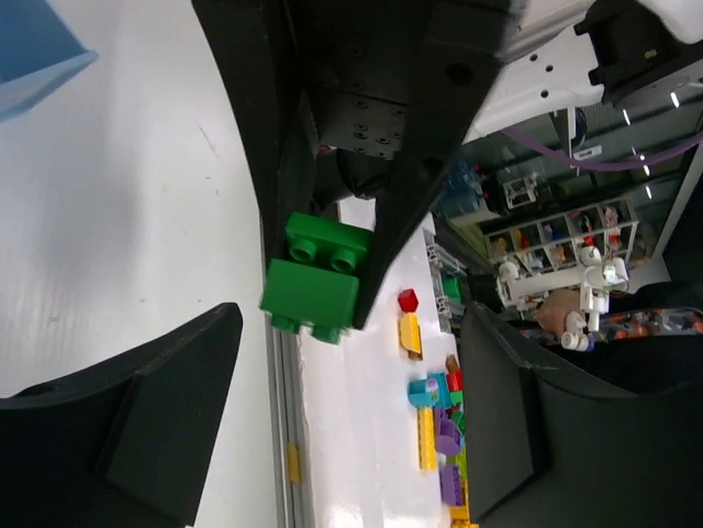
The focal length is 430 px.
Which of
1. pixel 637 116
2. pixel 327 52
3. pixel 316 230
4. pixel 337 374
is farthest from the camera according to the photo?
pixel 637 116

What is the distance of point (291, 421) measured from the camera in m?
0.43

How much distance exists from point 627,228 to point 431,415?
5488 millimetres

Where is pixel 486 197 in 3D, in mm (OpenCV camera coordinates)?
(1386, -727, 4443)

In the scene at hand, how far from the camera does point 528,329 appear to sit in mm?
1103

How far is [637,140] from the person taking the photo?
4217 mm

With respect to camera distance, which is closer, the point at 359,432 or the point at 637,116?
the point at 359,432

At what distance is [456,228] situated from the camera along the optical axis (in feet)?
14.34

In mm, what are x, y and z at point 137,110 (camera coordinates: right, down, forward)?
(-179, -131, 357)

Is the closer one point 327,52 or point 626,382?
point 327,52

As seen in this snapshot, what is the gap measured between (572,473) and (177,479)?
9.0 cm

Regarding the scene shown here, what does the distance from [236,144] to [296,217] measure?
1.102ft

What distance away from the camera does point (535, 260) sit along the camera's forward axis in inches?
211.76

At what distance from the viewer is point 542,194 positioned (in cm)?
499.4

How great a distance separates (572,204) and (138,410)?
577.4cm

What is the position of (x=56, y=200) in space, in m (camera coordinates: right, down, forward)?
(-0.193, -0.044, 0.280)

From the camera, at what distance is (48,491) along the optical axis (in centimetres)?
6.4

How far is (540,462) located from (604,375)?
1.04 meters

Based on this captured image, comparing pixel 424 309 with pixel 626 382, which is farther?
pixel 626 382

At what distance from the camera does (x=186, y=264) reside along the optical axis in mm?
362

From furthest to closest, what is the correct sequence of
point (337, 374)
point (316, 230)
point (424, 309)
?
point (424, 309)
point (337, 374)
point (316, 230)

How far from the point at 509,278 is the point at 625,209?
4903 mm

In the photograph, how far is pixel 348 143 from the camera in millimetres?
192
